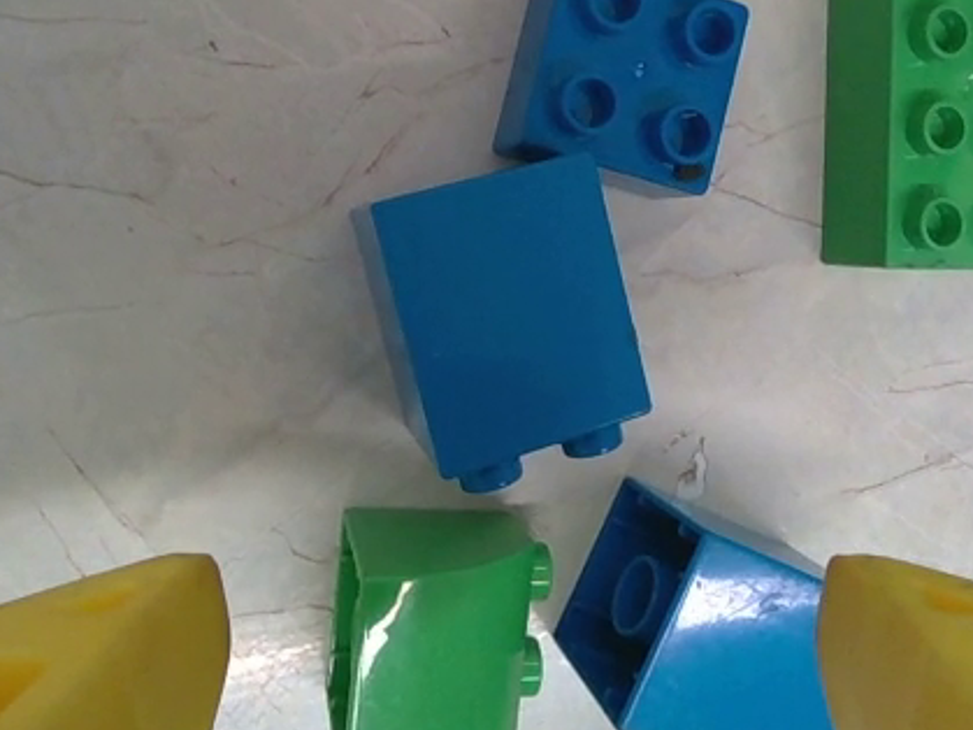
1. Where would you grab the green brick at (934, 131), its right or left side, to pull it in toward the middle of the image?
left
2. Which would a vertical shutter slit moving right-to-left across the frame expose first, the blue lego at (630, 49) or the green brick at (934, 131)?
the green brick
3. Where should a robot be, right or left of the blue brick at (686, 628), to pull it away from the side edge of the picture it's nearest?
left
